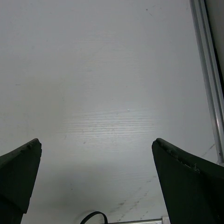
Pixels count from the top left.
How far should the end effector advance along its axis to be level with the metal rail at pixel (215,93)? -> 21.7cm.
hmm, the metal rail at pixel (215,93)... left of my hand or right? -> Right.
